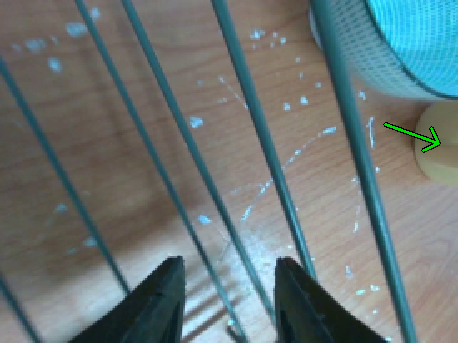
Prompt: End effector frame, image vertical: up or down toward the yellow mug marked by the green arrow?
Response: up

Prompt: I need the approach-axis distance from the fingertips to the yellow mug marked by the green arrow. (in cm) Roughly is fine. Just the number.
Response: 10

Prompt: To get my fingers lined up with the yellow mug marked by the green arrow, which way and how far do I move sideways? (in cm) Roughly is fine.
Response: 13 right

